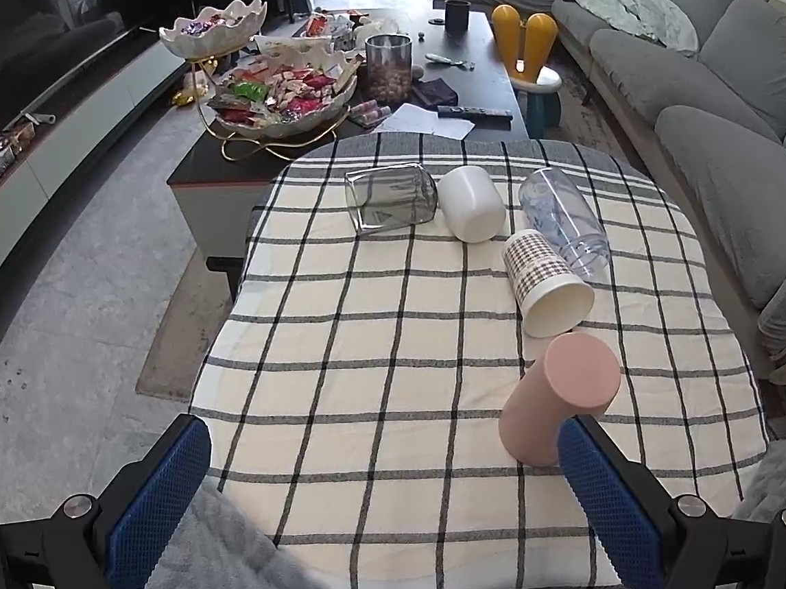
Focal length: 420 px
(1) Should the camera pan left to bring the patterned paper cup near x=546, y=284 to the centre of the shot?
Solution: no
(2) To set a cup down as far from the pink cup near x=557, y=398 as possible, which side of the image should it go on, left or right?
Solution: left
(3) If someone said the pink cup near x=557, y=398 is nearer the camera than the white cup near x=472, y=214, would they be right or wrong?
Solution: right
